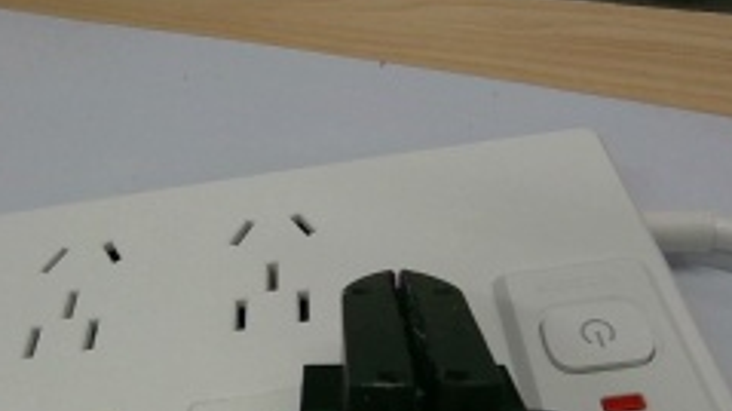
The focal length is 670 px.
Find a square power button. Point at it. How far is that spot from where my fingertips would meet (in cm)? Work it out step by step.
Where the fingertips would meet: pixel (391, 323), depth ~ 11.2 cm
Square power button: pixel (598, 335), depth ~ 11.5 cm
Ahead = object depth - fingertip depth = 11.5 - 11.2 = 0.3 cm
Right of the fingertips ~ 3.6 cm
Down from the fingertips ~ 0.2 cm
Straight-line distance = sqrt(ahead**2 + right**2 + down**2) = sqrt(0.3**2 + 3.6**2 + 0.2**2) = 3.6 cm
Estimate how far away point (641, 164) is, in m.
0.18
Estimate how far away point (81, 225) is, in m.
0.16
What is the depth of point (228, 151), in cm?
21.1
